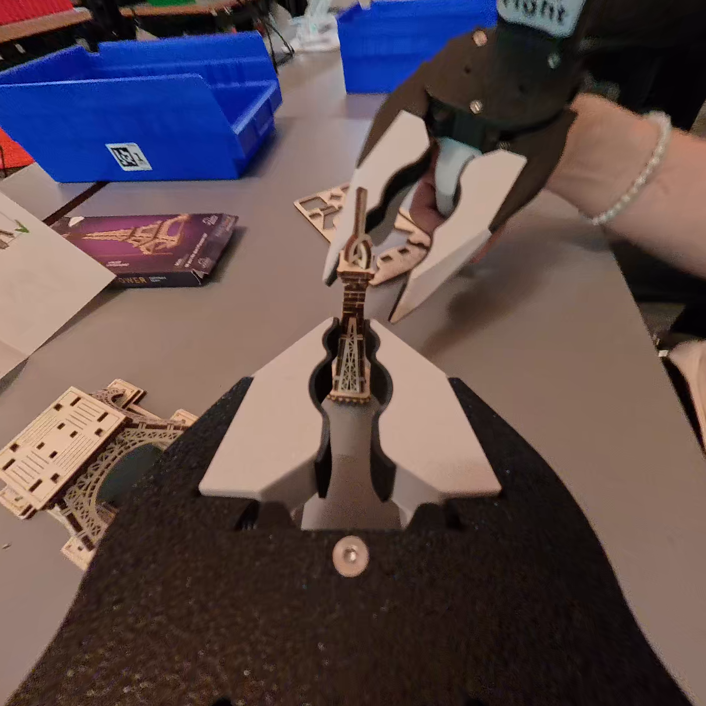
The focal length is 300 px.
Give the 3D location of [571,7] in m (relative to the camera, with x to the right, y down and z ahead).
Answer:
(0.097, -0.153, 0.131)

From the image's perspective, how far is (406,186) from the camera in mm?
173

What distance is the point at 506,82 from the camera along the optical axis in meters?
0.150

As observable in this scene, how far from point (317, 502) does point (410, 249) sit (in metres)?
0.220

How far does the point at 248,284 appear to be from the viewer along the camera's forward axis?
0.262 metres

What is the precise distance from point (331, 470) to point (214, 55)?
1.959ft

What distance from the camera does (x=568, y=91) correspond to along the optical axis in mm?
144

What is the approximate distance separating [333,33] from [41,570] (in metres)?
1.375

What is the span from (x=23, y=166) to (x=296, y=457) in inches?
141.96

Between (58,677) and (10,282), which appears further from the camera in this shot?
(10,282)

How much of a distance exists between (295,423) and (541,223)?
0.318 m

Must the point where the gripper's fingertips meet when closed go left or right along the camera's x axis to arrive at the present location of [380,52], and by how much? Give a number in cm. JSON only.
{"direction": "right", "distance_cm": 4.7}

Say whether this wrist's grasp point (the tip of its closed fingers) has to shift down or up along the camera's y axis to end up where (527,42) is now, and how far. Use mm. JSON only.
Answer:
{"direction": "up", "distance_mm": 144}

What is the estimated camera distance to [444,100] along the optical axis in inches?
6.10

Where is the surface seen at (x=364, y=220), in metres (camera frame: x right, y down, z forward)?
(0.005, -0.058, 0.129)

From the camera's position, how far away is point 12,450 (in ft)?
0.480

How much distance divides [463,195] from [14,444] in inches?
10.13

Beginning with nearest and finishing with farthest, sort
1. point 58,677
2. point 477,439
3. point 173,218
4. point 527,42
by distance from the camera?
point 58,677
point 477,439
point 527,42
point 173,218

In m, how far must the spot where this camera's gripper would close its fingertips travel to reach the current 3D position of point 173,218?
0.265

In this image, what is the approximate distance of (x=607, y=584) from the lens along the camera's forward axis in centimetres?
5.0

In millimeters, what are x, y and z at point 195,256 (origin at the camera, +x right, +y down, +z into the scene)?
(-138, -85, 261)

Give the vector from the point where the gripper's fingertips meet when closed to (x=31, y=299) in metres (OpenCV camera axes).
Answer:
(-0.248, -0.027, 0.076)

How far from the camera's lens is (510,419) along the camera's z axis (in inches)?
6.91

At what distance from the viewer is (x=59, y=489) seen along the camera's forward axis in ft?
0.434

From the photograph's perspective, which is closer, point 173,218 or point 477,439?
point 477,439

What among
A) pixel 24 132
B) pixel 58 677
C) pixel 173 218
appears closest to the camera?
pixel 58 677
